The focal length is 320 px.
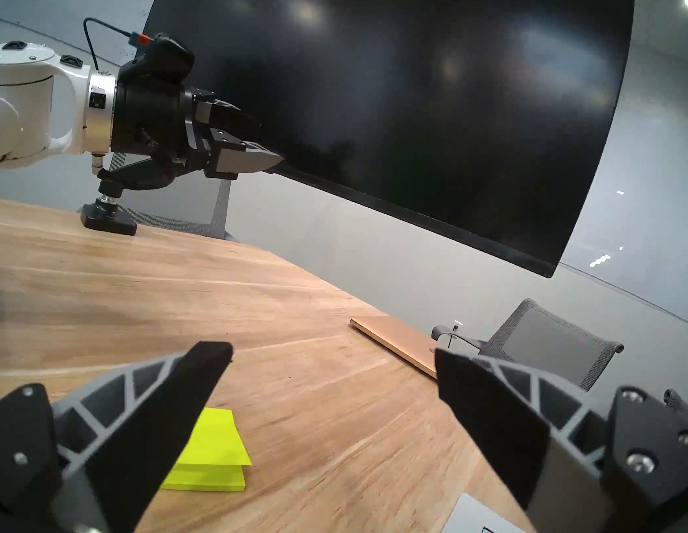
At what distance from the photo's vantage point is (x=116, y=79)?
0.24 m

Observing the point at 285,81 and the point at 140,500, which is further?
the point at 285,81

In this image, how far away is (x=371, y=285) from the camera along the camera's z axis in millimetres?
2911

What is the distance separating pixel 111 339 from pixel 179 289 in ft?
0.59

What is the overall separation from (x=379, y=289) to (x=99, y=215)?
246.3 cm

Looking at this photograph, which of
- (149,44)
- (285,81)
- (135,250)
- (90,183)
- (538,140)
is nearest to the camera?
(149,44)

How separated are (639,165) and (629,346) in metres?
1.23

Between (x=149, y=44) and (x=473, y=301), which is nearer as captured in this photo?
(x=149, y=44)

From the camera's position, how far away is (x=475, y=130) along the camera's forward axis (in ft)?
1.08

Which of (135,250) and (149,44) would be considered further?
(135,250)

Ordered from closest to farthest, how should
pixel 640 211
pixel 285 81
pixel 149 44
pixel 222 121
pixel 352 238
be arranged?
pixel 149 44, pixel 222 121, pixel 285 81, pixel 640 211, pixel 352 238

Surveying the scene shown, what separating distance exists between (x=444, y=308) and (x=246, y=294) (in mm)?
2225

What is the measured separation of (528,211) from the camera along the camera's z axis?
0.31m

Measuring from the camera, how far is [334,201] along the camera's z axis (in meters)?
3.18

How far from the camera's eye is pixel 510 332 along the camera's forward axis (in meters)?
1.29

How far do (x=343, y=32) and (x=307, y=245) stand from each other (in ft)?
9.62

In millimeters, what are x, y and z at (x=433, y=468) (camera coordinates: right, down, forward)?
(91, 201, 302)

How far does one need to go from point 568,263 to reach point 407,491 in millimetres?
2414

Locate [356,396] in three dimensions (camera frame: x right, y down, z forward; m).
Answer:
(0.015, 0.156, 0.379)

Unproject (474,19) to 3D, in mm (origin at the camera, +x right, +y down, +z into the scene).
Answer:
(146, -272, 314)

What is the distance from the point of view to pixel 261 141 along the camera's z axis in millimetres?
444

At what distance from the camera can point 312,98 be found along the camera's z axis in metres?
0.41

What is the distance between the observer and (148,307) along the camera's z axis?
0.37 meters
